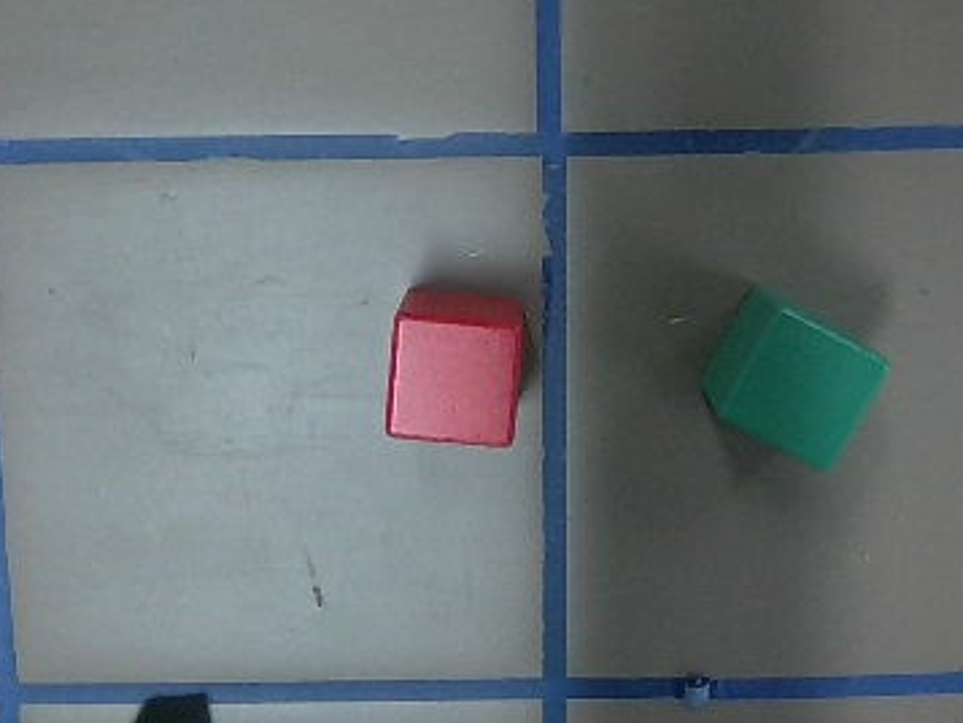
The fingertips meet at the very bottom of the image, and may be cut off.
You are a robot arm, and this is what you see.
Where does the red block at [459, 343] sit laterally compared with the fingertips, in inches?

1.0 in left

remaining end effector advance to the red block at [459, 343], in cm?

Roughly 31.0 cm

